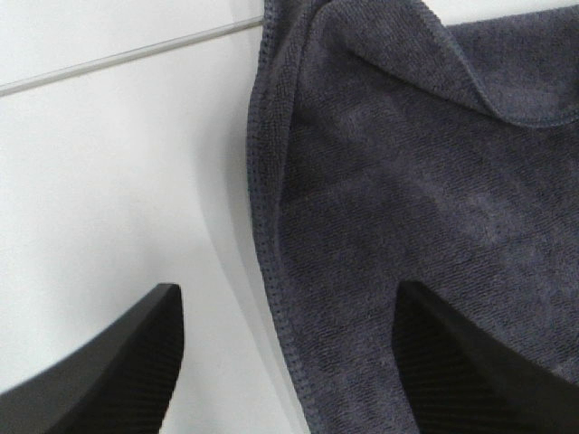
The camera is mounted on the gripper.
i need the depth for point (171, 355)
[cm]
approximately 10.8 cm
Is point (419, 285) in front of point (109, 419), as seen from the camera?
no
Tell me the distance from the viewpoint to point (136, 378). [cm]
approximately 8.7 cm
